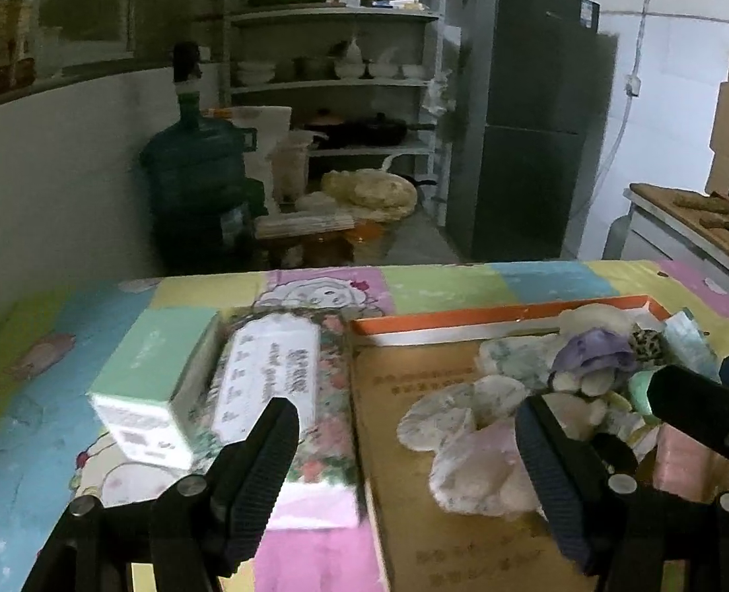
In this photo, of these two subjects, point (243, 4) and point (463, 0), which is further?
point (463, 0)

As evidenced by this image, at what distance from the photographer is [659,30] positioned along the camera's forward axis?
3.831 feet

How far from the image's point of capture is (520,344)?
0.953 feet

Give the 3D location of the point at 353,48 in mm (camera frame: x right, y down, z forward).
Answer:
(-79, -1139, 1619)

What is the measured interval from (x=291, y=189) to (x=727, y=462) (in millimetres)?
1430

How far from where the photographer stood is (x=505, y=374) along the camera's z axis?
0.259m

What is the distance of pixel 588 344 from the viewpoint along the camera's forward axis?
227mm

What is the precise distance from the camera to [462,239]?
2128 millimetres

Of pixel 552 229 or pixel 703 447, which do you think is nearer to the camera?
pixel 703 447

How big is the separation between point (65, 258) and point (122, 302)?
28.9 centimetres

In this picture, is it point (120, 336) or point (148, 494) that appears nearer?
point (148, 494)

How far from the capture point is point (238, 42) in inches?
65.42

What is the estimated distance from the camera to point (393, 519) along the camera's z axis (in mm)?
201

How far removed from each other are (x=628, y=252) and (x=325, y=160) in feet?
4.708

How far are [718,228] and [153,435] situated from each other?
1.228 meters

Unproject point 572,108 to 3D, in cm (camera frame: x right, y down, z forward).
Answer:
(101.0, -94.6, 166.6)

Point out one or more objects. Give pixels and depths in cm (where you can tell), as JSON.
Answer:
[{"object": "water jug", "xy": [197, 173]}, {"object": "floral box", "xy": [276, 371], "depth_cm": 22.4}, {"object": "mint-green box", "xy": [164, 378], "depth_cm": 20.8}, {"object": "dark fridge", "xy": [533, 121], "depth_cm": 168.9}, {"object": "purple garment", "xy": [593, 352], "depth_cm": 22.0}]

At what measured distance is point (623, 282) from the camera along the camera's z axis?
418 millimetres
